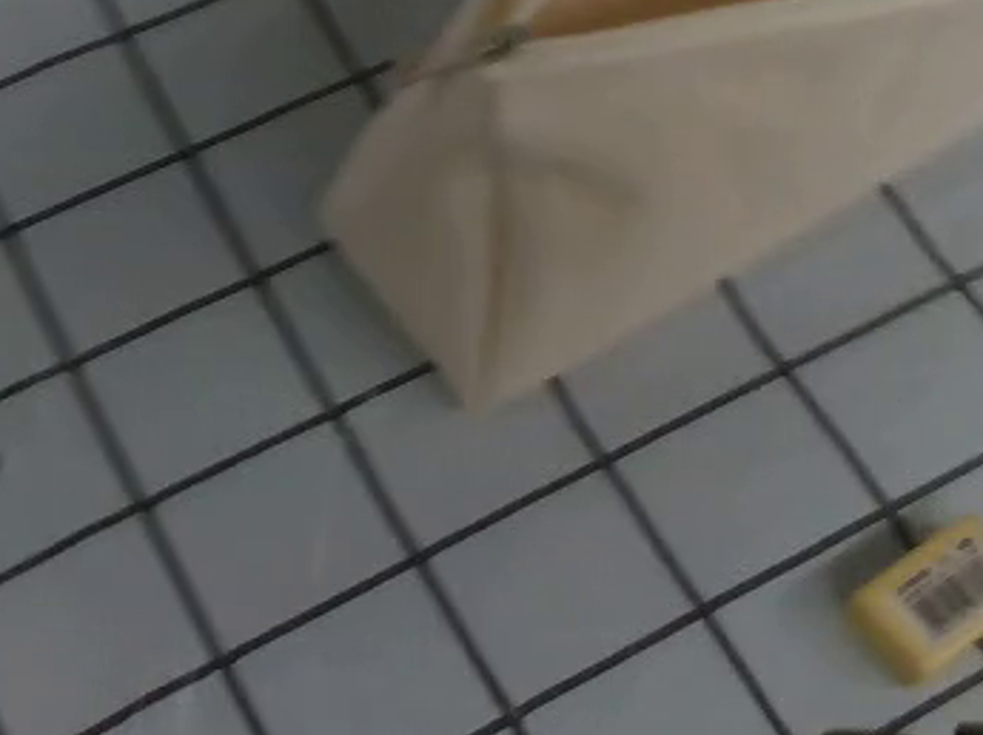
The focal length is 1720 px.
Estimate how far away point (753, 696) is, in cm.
39.1
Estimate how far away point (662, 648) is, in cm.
39.6
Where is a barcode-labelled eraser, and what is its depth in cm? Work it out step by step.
Pixel: (958, 585)
Opposite edges: (909, 554), (975, 640)
Size in pixels = √((975 - 909)² + (640 - 554)²) = 108 px
Physical size ≈ 2.3 cm
Distance = focal length × physical size / size in pixels = 1720 × 2.3 / 108 = 36.6 cm
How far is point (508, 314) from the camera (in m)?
0.392
